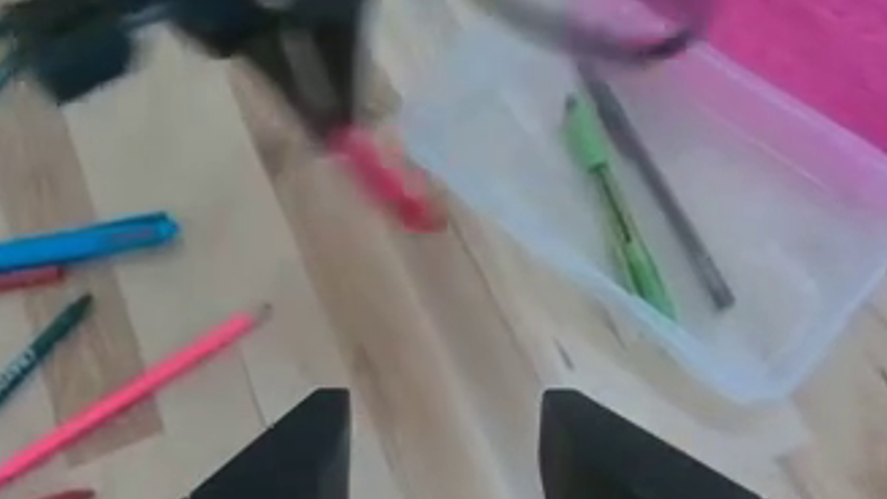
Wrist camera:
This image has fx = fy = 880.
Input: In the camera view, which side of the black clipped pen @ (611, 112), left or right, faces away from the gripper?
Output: right
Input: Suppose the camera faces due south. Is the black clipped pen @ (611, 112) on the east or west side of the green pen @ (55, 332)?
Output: west
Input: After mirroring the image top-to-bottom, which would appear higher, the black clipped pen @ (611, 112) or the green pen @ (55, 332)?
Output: the green pen
